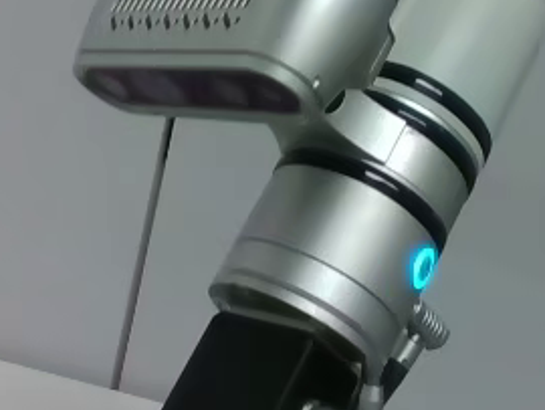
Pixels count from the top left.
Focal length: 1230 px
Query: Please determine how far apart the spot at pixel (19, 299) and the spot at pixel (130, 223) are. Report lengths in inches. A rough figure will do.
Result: 4in
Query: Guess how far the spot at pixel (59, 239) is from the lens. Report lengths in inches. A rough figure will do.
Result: 33in
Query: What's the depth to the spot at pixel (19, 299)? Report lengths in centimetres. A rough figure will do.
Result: 84cm
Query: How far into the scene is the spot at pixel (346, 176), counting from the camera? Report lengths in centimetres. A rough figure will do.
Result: 36cm
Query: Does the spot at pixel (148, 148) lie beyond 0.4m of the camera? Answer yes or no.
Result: Yes
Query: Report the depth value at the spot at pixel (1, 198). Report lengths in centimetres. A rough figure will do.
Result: 83cm
